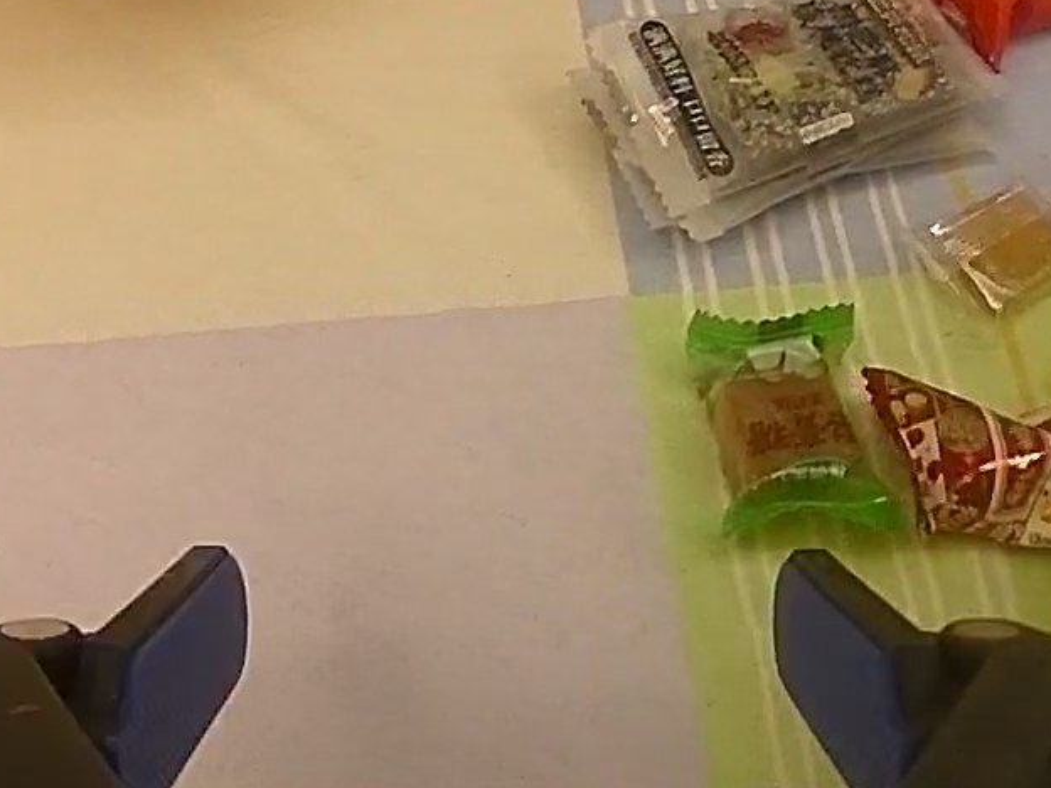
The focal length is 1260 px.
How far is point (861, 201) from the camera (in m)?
0.25
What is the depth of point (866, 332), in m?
0.24
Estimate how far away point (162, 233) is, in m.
0.23
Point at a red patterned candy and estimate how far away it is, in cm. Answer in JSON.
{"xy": [992, 465], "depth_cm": 20.5}
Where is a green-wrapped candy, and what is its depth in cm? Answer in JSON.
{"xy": [782, 428], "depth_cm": 20.9}
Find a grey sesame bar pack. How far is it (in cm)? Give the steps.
Position in the image: (773, 86)
Edge pixels: (748, 6), (819, 185)
Size in the image = √((819 − 748)² + (185 − 6)²) = 193 px
Physical size ≈ 3.9 cm
Depth = focal length × physical size / size in the image = 1260 × 3.9 / 193 = 25.5 cm
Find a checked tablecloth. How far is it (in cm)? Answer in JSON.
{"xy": [245, 142], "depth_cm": 24.5}
